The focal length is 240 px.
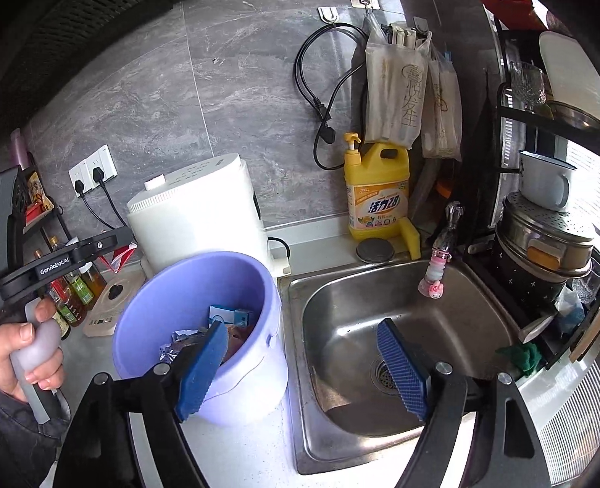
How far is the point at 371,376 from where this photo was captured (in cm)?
41.2

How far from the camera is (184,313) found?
0.964ft

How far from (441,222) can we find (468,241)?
10.8cm

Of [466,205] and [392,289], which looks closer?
[466,205]

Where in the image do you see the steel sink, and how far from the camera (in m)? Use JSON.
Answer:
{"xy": [339, 302], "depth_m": 0.464}

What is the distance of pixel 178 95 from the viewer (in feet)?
1.219

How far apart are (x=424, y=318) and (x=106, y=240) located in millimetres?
590

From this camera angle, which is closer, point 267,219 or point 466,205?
point 466,205

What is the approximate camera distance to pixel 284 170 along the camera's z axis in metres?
0.494

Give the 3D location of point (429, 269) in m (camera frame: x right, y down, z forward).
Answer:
(0.207, 0.039, 0.332)

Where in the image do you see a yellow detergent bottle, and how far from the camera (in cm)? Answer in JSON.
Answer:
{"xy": [377, 195], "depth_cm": 45.5}

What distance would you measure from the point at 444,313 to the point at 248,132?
1.904 ft

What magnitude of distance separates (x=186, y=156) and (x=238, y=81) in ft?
0.640

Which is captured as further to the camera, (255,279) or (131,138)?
(131,138)

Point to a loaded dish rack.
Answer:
(542, 241)

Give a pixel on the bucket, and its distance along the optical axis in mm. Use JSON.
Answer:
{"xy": [240, 379], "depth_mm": 149}

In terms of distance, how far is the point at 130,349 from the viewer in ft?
0.620

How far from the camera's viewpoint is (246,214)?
329 millimetres

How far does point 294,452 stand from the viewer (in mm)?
194

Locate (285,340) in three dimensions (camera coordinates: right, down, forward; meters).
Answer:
(-0.023, 0.150, 0.345)

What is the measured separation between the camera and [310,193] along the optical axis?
52.8 centimetres
